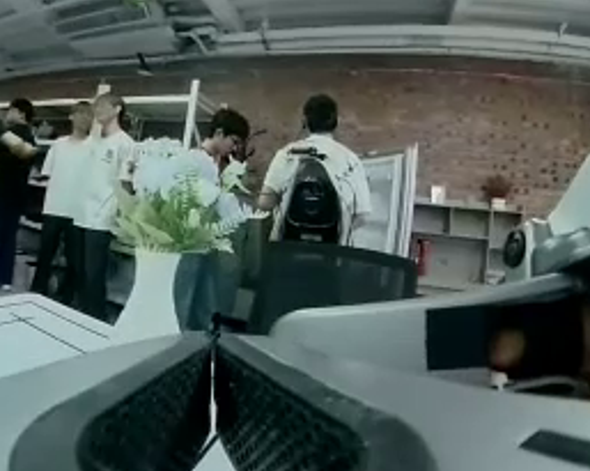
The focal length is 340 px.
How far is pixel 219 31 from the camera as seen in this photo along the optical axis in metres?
2.678

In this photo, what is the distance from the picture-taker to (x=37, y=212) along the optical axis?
287.3cm

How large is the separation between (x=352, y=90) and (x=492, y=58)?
1259 millimetres

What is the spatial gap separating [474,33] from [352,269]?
230.0 centimetres

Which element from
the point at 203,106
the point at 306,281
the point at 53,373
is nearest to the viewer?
the point at 53,373

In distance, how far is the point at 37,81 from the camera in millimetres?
3462

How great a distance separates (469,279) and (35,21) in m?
4.884

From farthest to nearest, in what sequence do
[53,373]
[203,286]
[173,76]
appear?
[173,76]
[203,286]
[53,373]

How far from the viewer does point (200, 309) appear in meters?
2.190

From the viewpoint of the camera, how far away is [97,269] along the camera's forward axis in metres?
2.096

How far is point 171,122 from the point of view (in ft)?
10.213

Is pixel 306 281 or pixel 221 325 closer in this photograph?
pixel 306 281

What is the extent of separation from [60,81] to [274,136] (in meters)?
2.951

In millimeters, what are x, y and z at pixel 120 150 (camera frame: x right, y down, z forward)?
(-1166, -551, 2082)

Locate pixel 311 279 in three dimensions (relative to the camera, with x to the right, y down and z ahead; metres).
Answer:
(0.050, 0.134, 1.097)

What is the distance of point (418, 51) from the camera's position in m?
2.608

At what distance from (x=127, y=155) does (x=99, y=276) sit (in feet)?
2.827

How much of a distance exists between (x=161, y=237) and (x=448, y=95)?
2974 mm

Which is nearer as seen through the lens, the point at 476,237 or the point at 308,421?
the point at 308,421

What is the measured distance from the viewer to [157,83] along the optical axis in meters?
3.144

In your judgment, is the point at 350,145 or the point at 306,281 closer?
the point at 306,281

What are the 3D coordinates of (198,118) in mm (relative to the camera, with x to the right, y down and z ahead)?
(-774, -957, 2655)

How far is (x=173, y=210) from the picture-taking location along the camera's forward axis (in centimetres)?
37.8
